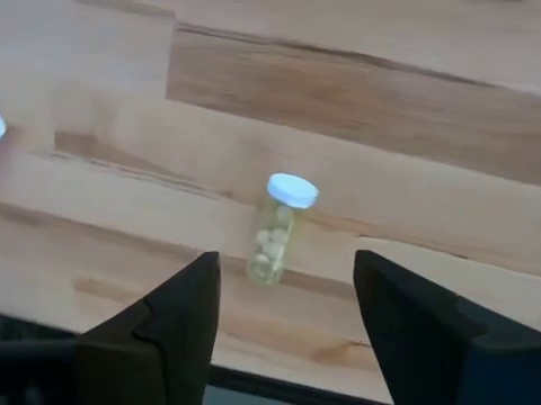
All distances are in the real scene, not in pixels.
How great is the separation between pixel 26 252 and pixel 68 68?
13.1 centimetres

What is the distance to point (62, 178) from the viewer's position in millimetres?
219

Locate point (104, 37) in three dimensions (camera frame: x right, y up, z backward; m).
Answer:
(-0.087, 0.087, -0.187)

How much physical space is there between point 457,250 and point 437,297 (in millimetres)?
166

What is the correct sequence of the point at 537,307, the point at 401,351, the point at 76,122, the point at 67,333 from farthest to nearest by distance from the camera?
the point at 67,333 > the point at 537,307 > the point at 76,122 > the point at 401,351

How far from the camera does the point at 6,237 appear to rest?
0.238 meters

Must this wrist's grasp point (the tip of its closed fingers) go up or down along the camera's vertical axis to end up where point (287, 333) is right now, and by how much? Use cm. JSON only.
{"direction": "down", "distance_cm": 7.2}

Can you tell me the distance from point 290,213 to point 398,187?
6.3 cm

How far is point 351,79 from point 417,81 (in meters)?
0.033

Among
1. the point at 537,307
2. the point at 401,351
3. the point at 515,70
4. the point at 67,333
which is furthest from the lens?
the point at 67,333

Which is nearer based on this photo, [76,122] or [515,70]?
[515,70]

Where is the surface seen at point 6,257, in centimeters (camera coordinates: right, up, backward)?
(-18.3, -3.8, -24.4)

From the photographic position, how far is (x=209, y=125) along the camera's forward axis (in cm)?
20.1

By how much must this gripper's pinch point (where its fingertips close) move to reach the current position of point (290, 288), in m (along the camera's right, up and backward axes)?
(0.006, -0.038, -0.129)

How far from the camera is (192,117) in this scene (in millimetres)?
200

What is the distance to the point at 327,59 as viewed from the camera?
0.185 metres

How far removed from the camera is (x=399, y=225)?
21.8 centimetres

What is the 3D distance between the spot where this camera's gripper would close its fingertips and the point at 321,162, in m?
0.107

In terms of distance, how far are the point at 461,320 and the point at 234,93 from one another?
0.160 metres

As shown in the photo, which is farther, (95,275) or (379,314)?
(95,275)

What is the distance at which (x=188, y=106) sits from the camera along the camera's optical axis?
0.198 meters

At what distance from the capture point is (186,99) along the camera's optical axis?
19.7 centimetres

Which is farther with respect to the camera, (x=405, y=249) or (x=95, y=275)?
(x=95, y=275)

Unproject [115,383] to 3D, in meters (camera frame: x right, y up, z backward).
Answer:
(-0.018, -0.022, -0.042)

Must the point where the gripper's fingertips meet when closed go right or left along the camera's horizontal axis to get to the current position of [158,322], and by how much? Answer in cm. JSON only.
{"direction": "left", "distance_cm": 2.7}

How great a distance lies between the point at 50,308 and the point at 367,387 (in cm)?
23.9

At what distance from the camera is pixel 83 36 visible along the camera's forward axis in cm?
18.7
